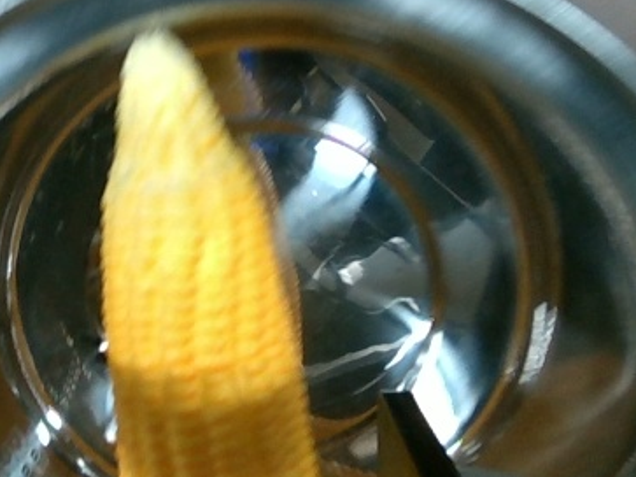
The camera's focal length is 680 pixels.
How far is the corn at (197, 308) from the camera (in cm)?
16.4
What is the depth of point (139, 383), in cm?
16.3
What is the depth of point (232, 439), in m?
0.160
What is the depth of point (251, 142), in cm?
29.4
